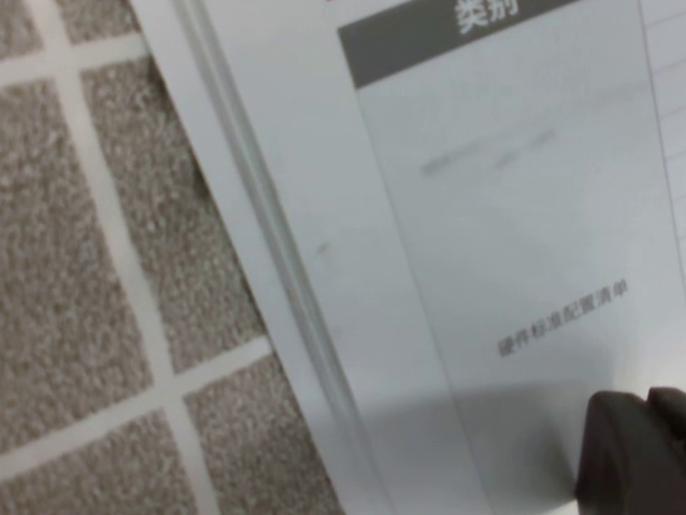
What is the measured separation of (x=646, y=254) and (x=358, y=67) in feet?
0.17

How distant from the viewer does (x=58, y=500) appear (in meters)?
0.09

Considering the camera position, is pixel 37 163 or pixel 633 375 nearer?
pixel 37 163

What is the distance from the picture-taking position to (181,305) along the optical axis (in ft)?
0.31

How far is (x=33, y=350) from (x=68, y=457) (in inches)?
0.54

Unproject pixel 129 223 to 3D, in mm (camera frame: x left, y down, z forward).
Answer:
(25, -4, 89)

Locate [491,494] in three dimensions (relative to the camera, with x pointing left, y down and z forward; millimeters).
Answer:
(-22, 35, 112)

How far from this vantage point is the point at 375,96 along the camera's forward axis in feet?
0.31

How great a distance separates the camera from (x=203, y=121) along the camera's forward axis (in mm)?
90

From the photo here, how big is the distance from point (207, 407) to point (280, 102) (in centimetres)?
3.9

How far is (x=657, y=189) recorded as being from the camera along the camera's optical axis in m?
0.11

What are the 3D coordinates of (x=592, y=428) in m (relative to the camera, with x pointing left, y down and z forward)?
(-0.034, 0.023, 0.104)

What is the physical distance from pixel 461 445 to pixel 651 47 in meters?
0.06

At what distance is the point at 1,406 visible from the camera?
0.282ft

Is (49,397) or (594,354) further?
(594,354)

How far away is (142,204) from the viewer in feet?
0.29

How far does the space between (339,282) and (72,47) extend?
0.04m

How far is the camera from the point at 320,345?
102mm

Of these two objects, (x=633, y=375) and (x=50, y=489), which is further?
(x=633, y=375)

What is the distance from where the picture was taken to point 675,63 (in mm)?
107

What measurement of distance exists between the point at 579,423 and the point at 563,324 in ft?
0.05
